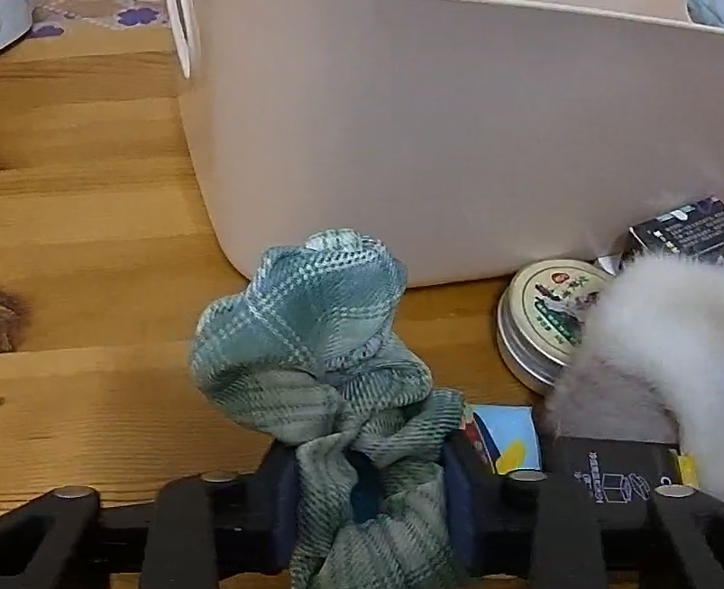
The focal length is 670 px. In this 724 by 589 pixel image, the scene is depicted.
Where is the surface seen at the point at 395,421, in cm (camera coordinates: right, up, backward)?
(0.7, -2.6, -13.6)

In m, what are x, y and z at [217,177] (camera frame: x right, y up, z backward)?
(-0.043, 0.035, -0.196)

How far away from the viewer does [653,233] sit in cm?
22.0

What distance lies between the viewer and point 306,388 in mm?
131

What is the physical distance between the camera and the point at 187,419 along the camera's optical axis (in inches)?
7.49

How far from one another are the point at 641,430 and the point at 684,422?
0.012 metres

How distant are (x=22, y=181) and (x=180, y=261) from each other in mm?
84

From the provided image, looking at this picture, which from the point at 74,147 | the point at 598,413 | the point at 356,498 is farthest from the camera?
the point at 74,147

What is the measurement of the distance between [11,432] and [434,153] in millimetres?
145

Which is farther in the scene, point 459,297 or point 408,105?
point 459,297

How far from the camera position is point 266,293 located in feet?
0.422

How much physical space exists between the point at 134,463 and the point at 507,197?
13.3 centimetres

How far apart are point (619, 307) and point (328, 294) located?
3.62 inches

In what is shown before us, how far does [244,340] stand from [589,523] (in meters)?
0.074

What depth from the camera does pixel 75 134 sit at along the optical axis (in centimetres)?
27.1

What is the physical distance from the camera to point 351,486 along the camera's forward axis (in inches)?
4.97

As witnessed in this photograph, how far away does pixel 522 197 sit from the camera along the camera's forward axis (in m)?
0.200

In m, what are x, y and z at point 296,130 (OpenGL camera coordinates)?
(-0.016, 0.040, -0.162)

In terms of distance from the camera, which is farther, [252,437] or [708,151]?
[708,151]

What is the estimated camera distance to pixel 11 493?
16.4cm

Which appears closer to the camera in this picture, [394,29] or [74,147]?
[394,29]

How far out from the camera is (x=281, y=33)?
0.141 metres

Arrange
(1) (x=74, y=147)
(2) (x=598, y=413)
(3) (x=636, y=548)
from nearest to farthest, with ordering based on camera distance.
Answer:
(3) (x=636, y=548), (2) (x=598, y=413), (1) (x=74, y=147)
